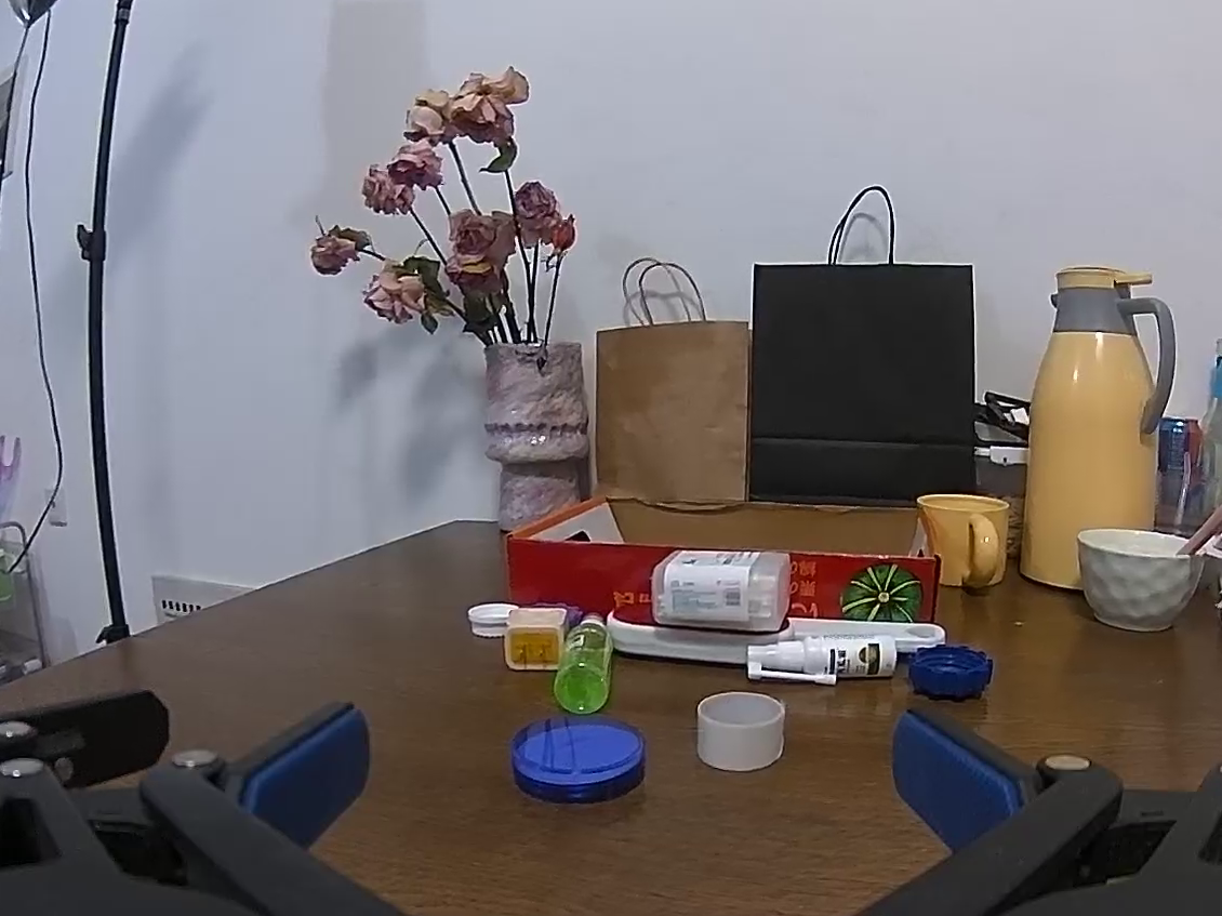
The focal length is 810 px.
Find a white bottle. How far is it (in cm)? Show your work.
Location: (826, 655)
Edges: (747, 660), (897, 660)
Size in the image = 897 - 747 = 150 px
Real size ≈ 9.7 cm
Depth = focal length * real size / size in the image = 810 * 9.7 / 150 = 52.4 cm
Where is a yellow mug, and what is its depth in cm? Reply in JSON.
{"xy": [965, 528], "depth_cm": 70.5}
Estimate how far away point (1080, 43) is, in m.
0.77
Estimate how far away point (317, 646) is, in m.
0.57
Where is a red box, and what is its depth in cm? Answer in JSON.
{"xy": [592, 558], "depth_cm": 59.7}
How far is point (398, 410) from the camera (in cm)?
116.0
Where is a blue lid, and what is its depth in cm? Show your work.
Location: (562, 758)
Edges: (512, 759), (643, 759)
Size in the image = 643 - 512 = 131 px
Real size ≈ 6.4 cm
Depth = focal length * real size / size in the image = 810 * 6.4 / 131 = 39.6 cm
